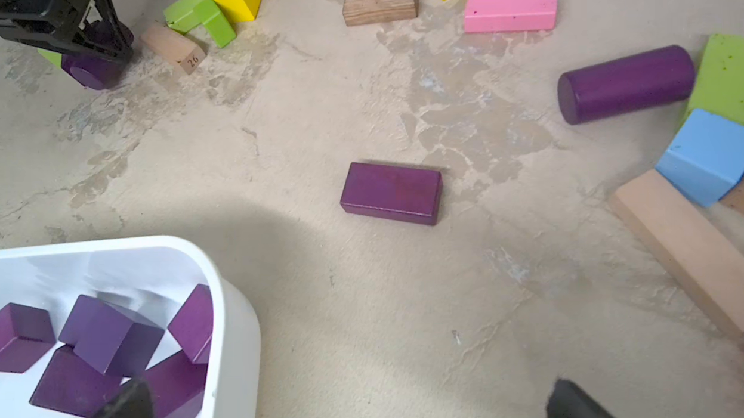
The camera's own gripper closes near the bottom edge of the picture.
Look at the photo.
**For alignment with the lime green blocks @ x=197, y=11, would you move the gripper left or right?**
left

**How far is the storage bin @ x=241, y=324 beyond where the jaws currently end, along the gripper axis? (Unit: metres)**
0.091 metres

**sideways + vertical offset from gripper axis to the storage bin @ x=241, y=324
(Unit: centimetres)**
left by 5.7 centimetres and down by 6.4 centimetres

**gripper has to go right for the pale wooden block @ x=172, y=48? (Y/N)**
N

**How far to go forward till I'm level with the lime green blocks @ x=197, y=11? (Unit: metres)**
0.322 metres

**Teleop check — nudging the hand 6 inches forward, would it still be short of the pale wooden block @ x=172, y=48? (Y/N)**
Y

